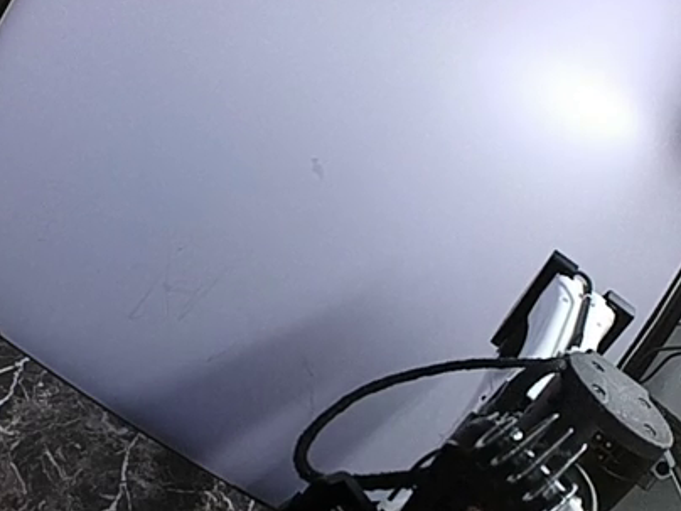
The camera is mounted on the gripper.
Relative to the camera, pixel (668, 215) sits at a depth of 722 mm.
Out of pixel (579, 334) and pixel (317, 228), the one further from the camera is pixel (317, 228).
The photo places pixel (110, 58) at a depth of 678 mm.
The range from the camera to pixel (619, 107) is 702 mm.
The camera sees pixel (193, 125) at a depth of 693 mm.
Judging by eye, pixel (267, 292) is 724 mm from the camera.
